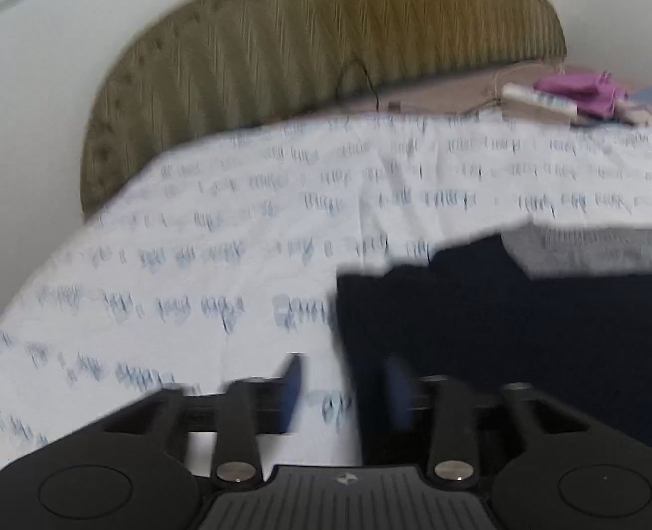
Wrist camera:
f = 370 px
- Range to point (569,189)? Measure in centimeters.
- 27.6 cm.
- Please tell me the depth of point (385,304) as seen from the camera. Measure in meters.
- 0.202 m.
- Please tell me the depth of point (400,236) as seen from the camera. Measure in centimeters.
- 26.9 cm.
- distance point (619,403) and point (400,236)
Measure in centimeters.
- 18.7 cm.
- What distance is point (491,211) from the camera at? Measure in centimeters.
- 27.2 cm.
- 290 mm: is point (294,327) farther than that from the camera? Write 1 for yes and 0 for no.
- 0
